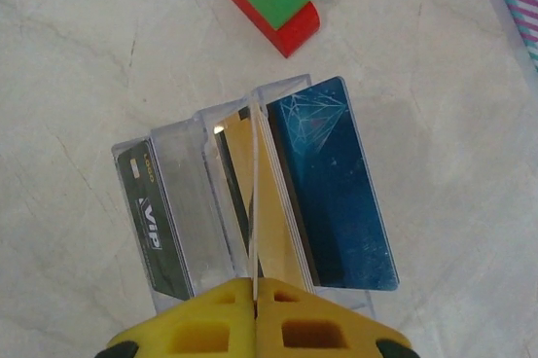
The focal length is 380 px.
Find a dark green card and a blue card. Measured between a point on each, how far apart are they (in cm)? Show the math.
Dark green card: at (140, 176), depth ≈ 21.1 cm
Blue card: at (313, 125), depth ≈ 15.5 cm
Difference across the image ≈ 8.9 cm
Depth difference = 21.1 - 15.5 = 5.6 cm
Straight-line distance = sqrt(difference across the image^2 + depth difference^2) = sqrt(8.9^2 + 5.6^2) = 10.5 cm
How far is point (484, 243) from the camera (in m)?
0.28
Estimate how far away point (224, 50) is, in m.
0.25
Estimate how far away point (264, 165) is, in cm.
16.2
